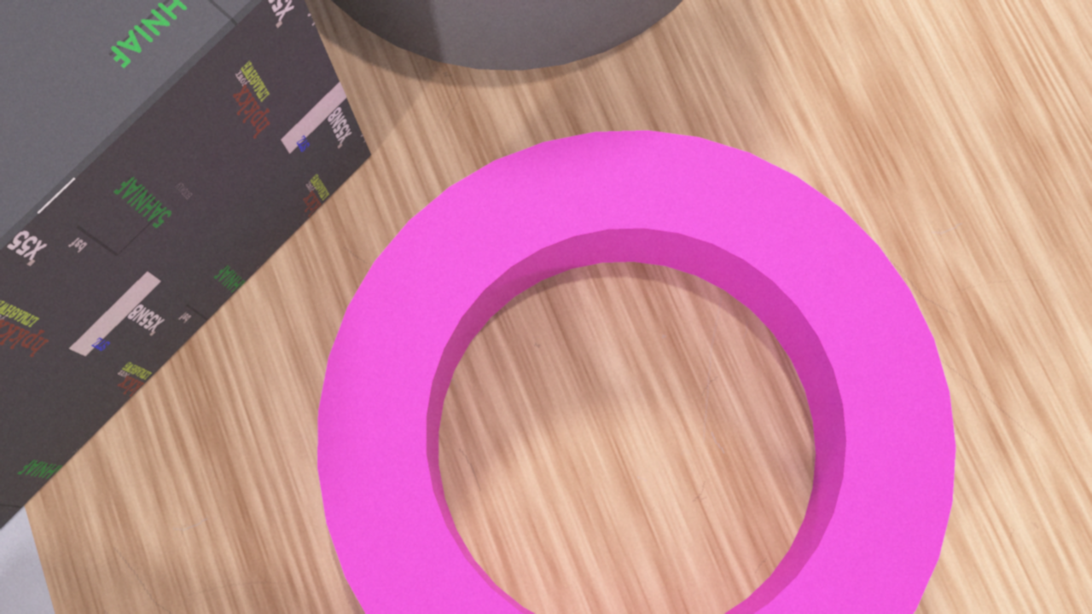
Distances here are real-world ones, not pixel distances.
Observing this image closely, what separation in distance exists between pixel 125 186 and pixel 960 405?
16.3 centimetres

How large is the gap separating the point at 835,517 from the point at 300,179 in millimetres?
119

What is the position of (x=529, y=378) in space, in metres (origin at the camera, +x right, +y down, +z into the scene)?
(-0.003, 0.015, 0.228)

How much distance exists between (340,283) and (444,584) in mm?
70

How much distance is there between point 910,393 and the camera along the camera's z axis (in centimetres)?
20.3

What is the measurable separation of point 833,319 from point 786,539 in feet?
0.152

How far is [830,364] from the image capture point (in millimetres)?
205

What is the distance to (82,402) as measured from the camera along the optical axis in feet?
0.688

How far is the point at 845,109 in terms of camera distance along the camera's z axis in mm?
241

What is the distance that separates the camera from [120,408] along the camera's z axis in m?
0.227

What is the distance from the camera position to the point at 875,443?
0.659 ft

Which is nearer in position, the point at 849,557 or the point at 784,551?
the point at 849,557

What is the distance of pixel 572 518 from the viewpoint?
222mm

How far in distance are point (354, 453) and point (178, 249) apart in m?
0.048

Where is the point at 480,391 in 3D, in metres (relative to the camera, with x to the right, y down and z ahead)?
(-0.013, 0.017, 0.227)

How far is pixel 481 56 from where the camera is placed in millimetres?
237

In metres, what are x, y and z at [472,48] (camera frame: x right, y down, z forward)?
(-0.015, -0.054, 0.234)

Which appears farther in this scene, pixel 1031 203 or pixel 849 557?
pixel 1031 203

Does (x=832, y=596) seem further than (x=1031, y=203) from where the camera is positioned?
No

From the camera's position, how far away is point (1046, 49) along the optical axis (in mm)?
244

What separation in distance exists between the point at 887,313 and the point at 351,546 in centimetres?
10.6
